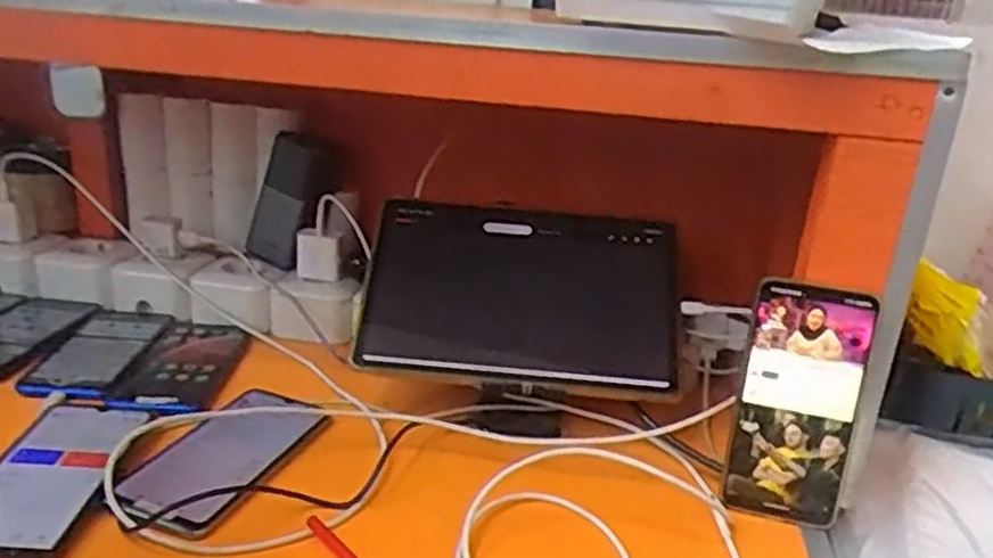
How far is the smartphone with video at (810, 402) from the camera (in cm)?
55.7
